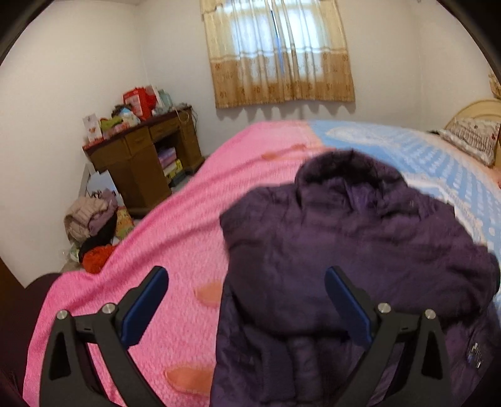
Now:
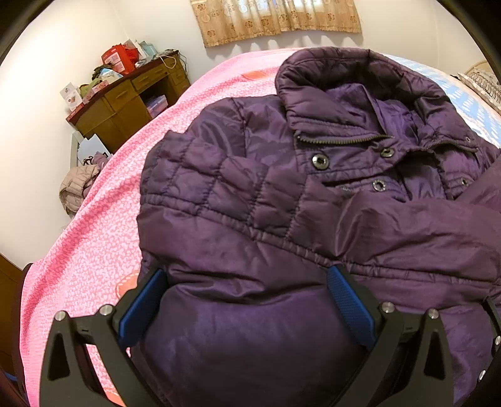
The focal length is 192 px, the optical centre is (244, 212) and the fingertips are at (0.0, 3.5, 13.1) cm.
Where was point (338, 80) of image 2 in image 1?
[330, 173]
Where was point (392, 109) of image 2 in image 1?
[361, 192]
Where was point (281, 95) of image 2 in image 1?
[298, 189]
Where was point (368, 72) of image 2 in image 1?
[349, 165]
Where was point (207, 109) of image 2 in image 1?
[252, 191]
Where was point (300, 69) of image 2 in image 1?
[309, 172]
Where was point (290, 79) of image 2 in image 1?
[303, 179]
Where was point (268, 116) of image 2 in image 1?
[289, 202]
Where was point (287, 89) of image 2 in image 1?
[302, 185]
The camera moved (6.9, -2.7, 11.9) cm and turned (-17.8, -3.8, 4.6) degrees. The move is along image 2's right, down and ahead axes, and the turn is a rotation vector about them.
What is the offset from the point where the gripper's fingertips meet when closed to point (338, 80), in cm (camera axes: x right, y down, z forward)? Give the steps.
Match in image 1: (330, 173)
Lens distortion: too large to triangulate
Depth by eye ≈ 16.0 cm
Right of the camera ≈ 10.6 cm
Down from the camera ≈ -14.9 cm
Offset = (right, down, depth) − fingertips = (10.6, -14.9, 16.0) − (0.0, 3.5, 13.1) = (10.6, -18.4, 2.9) cm
Between the fingers? no
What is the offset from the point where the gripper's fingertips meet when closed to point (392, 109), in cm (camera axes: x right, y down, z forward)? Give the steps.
Match in image 1: (361, 192)
Lens distortion: too large to triangulate
Depth by eye ≈ 14.2 cm
Right of the camera ≈ 16.5 cm
Down from the camera ≈ -11.4 cm
Offset = (right, down, depth) − fingertips = (16.5, -11.4, 14.2) − (0.0, 3.5, 13.1) = (16.5, -14.9, 1.1) cm
Between the fingers? no
